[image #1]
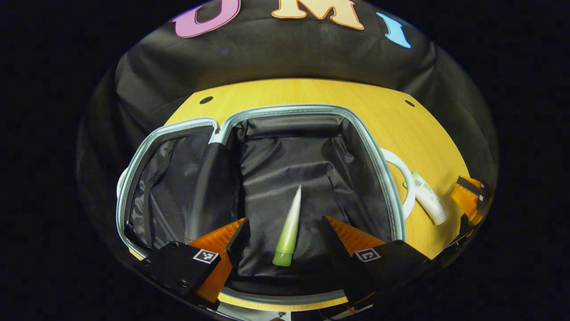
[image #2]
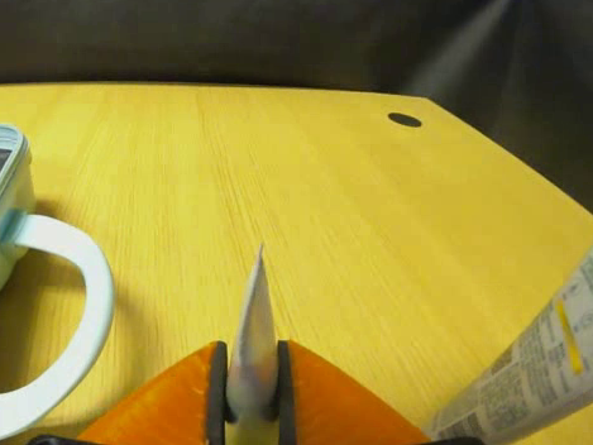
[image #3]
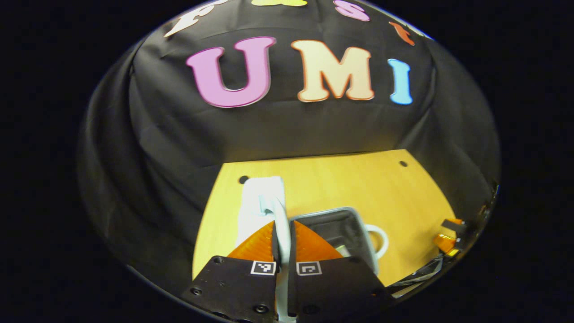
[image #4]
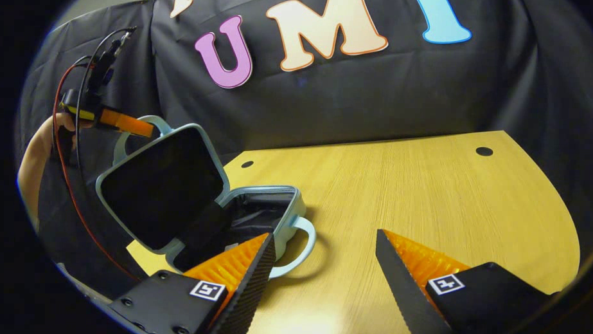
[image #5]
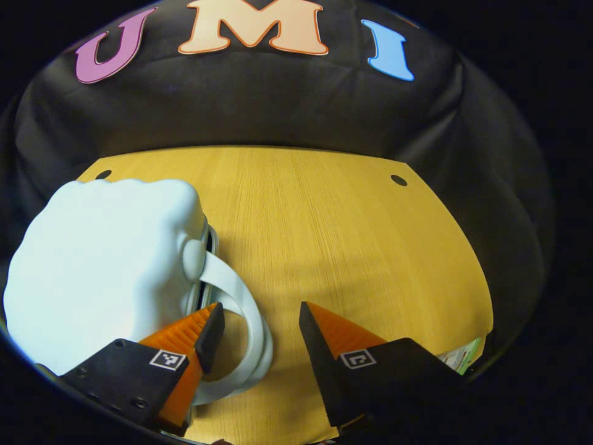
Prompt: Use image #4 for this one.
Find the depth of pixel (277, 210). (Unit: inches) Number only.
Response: 19.3

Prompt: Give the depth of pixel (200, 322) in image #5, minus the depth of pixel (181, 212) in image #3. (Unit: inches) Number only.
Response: -22.7

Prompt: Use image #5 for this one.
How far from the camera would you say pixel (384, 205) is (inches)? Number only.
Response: 15.3

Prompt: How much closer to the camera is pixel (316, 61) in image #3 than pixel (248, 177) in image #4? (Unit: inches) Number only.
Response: 14.6

